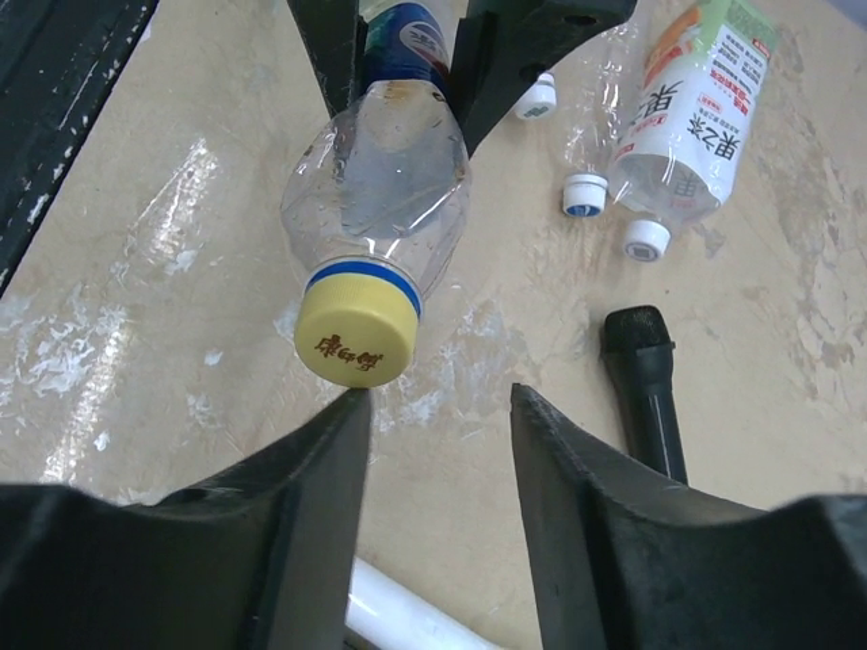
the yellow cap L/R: left
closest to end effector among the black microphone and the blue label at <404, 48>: blue label
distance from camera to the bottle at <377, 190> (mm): 148
